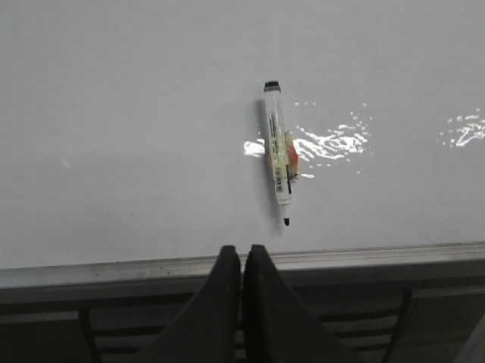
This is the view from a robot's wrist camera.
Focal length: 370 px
Would tapping the whiteboard at column 132, row 121 from the left move it closer to the middle of the image?
(A) yes (B) no
=> A
Moving sideways, through which edge could the whiteboard at column 132, row 121 leave the frame only after the longer trip: left or right?
(A) left (B) right
=> B
